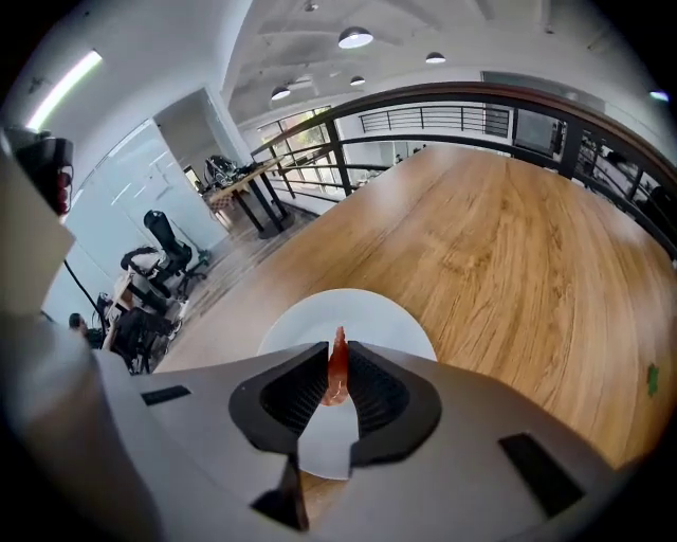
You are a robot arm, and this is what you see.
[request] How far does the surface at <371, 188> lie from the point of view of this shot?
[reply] 299 millimetres.
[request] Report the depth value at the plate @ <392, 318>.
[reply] 133 millimetres.
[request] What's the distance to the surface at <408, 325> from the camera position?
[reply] 124 millimetres.
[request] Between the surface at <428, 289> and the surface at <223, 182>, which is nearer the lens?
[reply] The surface at <428, 289>.
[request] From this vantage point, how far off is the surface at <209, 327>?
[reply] 197 millimetres.
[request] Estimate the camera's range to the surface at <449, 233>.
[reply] 174 millimetres.
